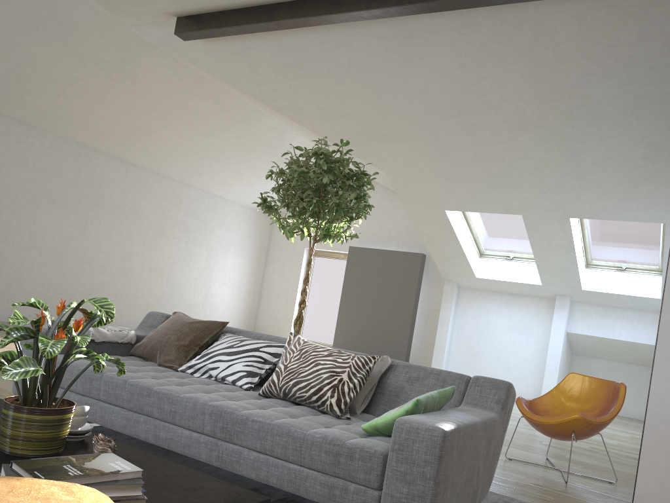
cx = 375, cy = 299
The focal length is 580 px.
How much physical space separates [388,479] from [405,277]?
8920mm

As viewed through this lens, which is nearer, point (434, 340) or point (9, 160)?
point (9, 160)

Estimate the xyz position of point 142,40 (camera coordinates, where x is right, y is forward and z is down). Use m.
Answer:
(-2.75, 6.86, -3.05)

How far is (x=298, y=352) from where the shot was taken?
9.53ft

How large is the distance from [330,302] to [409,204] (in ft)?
15.5

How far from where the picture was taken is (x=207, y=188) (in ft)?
36.2

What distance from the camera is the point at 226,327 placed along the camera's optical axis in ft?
11.9

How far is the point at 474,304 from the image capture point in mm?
9717

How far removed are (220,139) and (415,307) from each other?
4.50m

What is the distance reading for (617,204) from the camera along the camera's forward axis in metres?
6.54

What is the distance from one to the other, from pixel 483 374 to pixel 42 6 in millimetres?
7616

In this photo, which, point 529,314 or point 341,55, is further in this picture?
point 529,314

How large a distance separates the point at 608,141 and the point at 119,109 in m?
6.42

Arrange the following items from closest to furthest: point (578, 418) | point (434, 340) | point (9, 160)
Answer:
point (578, 418)
point (9, 160)
point (434, 340)

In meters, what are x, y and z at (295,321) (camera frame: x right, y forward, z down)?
(-0.53, 3.89, 0.15)

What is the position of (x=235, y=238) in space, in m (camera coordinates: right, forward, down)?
(-2.89, 11.97, -1.27)

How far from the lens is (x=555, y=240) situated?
25.0 ft

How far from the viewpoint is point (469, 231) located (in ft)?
28.7

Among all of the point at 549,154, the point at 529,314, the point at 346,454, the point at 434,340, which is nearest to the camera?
the point at 346,454

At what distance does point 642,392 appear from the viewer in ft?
30.1

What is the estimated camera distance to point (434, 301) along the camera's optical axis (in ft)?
36.0

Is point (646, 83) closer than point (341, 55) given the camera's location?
Yes

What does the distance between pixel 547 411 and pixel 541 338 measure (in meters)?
4.82
